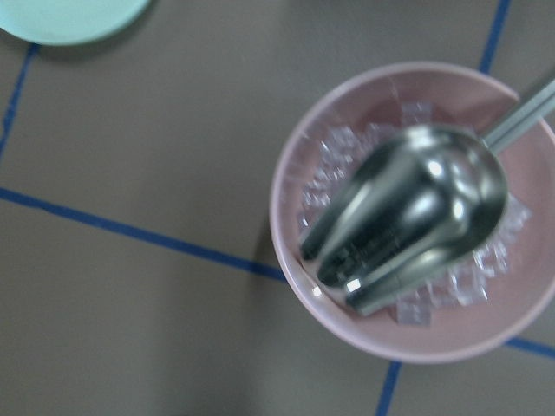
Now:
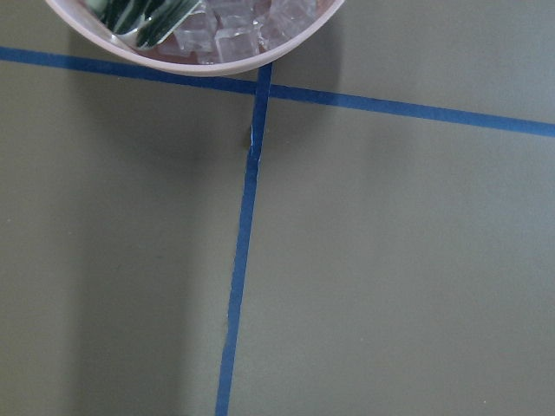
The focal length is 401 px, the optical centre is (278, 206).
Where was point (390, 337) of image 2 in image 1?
out of view
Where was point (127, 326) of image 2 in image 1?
out of view
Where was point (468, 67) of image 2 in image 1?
out of view
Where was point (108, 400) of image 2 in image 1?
out of view
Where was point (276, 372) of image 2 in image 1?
out of view
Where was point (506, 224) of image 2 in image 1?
out of view
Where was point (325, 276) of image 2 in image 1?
out of view
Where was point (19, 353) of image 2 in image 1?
out of view
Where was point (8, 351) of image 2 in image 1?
out of view
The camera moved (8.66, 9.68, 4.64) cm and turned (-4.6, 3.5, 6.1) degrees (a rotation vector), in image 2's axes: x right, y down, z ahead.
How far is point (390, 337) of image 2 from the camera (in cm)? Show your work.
In image 1: out of view, so can't triangulate
Depth: about 32.4 cm
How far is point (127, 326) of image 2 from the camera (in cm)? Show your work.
In image 1: out of view, so can't triangulate
Depth: about 31.4 cm
